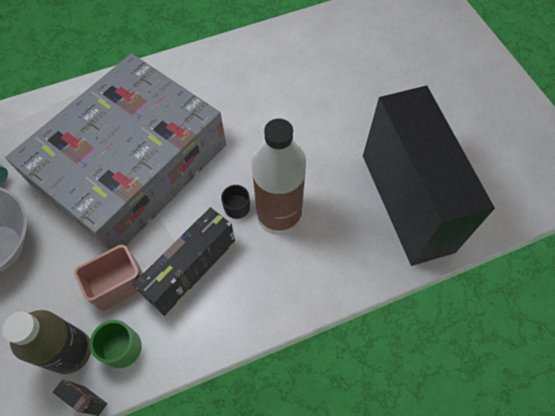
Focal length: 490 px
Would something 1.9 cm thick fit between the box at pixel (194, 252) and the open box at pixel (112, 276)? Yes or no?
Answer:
no
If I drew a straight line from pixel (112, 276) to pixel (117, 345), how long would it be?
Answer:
roughly 9.1 cm
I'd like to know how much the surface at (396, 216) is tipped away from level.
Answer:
roughly 90 degrees
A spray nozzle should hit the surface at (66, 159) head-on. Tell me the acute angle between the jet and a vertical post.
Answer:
roughly 0 degrees
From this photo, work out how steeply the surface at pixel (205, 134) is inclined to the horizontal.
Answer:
roughly 90 degrees
